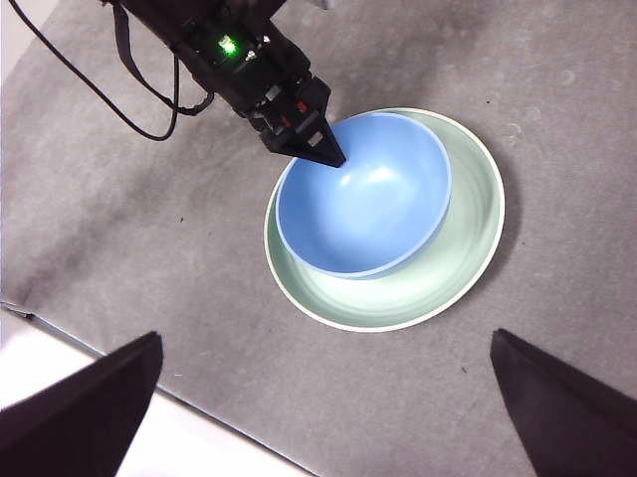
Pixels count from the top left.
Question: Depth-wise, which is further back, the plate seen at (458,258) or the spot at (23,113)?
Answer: the spot at (23,113)

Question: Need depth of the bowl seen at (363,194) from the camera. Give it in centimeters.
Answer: 39.2 cm

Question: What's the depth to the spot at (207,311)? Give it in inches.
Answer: 16.3 in

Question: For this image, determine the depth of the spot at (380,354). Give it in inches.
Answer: 13.6 in

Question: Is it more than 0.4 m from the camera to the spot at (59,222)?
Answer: yes

